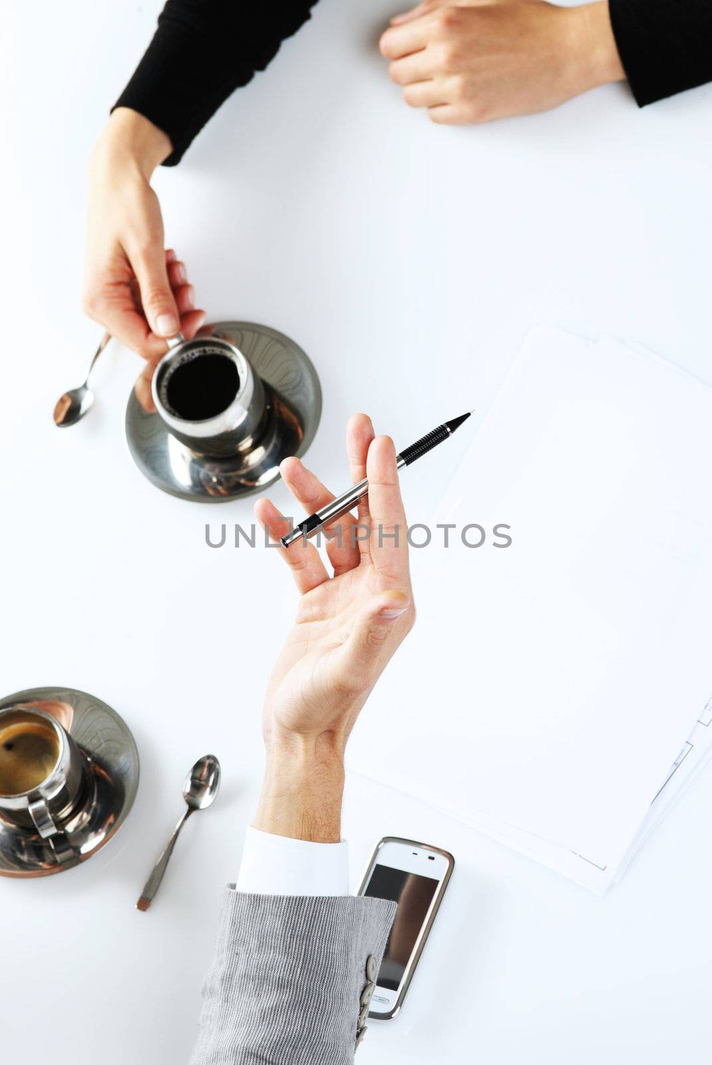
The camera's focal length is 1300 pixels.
### Before I go further, how long is the smartphone (millimeters)?
I make the smartphone about 107 millimetres.

### With the gripper opened to 30 millimetres, will the smartphone fit between the fingers?
Nope

### Is the silver coffee cup at <209, 397> small enough across to fit a 30 millimetres opening?
Nope

### The black pen at <363, 486> — depth (millimeters)?
773 millimetres from the camera.

### How wide is the black pen at <363, 486> from the gripper's point of view (millimeters)?
Somewhere near 10 millimetres.

### 61 millimetres of clearance, enough for the engraved metal saucer at <268, 454>?
Nope

### Distance of the smartphone from the lens (millimeters)?
The camera is 776 millimetres from the smartphone.

### How long is the metal spoon at <195, 800>, measured along its longest visible side (millimeters)?
Best guess, 105 millimetres.

